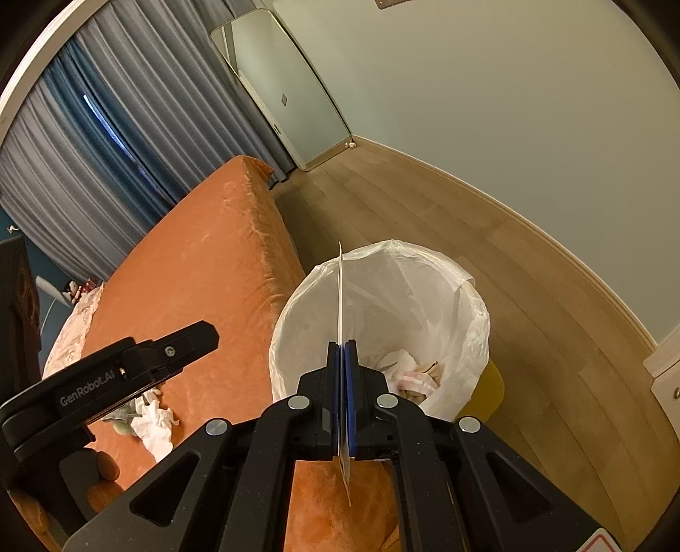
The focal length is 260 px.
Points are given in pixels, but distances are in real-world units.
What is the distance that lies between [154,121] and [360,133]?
5.126ft

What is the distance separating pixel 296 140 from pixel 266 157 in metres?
0.268

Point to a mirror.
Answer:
[281, 85]

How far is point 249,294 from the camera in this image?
46.9cm

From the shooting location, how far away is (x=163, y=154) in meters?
1.441

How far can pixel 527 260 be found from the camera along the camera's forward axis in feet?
2.521

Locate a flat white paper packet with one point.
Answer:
(340,289)

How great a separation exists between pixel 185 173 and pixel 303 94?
1.079 metres

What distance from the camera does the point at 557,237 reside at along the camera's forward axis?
66.2 cm

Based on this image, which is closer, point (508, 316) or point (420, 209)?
point (508, 316)

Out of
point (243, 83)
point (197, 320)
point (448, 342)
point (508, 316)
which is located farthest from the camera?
point (243, 83)

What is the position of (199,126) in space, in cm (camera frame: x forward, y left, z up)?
(145.2, 103.2, 115.8)

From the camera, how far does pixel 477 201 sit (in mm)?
985

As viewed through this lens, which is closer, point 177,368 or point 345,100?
point 177,368

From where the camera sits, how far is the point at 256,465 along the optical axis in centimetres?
5.4

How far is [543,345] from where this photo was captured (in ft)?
1.960

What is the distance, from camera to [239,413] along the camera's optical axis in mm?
318

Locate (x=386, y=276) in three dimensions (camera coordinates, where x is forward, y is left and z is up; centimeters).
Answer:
(37.7, -6.4, 1.3)

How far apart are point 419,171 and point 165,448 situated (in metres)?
1.507
